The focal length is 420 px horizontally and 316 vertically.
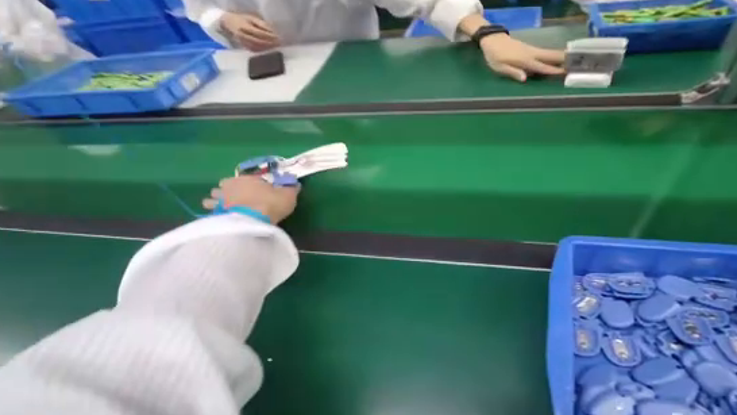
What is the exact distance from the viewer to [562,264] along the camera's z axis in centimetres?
30.6

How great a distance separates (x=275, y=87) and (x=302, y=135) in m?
0.384

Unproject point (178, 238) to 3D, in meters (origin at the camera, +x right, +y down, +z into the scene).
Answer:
(-0.144, 0.032, 0.332)

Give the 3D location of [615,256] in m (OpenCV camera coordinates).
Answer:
(0.209, 0.055, 0.339)

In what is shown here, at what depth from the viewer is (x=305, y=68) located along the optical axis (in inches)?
36.17

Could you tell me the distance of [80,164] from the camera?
1.384 meters

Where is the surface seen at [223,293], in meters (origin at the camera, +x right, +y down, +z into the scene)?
(-0.096, 0.077, 0.287)

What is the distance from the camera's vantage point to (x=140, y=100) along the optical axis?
2.794 feet

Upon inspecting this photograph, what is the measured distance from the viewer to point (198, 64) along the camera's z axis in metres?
0.942

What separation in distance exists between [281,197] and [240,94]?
0.485 meters

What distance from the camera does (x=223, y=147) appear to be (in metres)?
1.266

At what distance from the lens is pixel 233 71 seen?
94.9 centimetres

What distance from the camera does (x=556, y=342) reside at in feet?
0.855

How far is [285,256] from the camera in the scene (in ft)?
1.207
